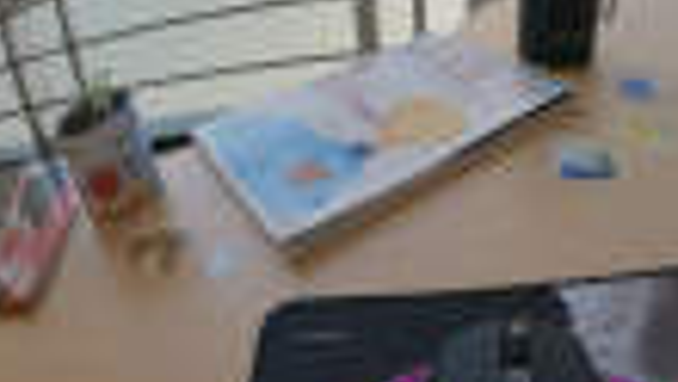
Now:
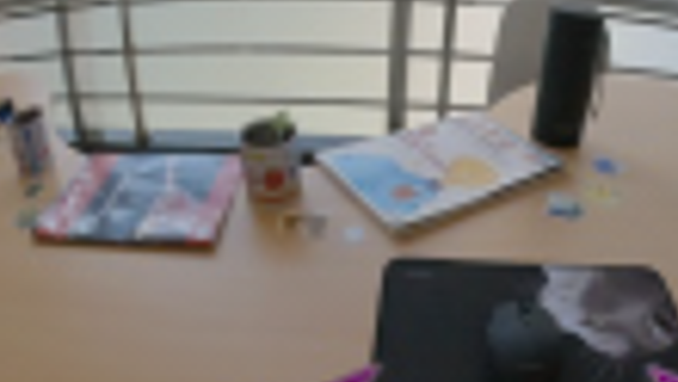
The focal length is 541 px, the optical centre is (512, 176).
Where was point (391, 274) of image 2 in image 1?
[272, 336]
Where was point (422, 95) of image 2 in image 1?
[395, 39]
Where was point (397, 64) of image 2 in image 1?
[362, 7]
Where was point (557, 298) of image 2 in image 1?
[595, 351]
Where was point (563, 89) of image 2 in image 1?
out of view
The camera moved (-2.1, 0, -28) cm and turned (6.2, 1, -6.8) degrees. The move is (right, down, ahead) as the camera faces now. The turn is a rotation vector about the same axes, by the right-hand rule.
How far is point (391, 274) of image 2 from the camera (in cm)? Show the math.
Same point in image 1: (272, 336)
Lens distortion: too large to triangulate
Depth ≈ 52.7 cm
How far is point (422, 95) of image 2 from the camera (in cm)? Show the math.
Same point in image 1: (395, 39)
Lens distortion: small
Without the rotation = (395, 39) rotated by (-6.2, -1, 6.8) degrees = (401, 86)
Shift in x = 401 - 422 = -21 px
Pixels from centre = 401 - 512 = -111 px
Depth = (focal length * move right - pixels from centre * move ahead) / shift = (541 * (-2.1) - (-111) * (-28)) / (-21) = (-1136.1 - 3108) / (-21) = -4244.1 / (-21) = 202.1 cm
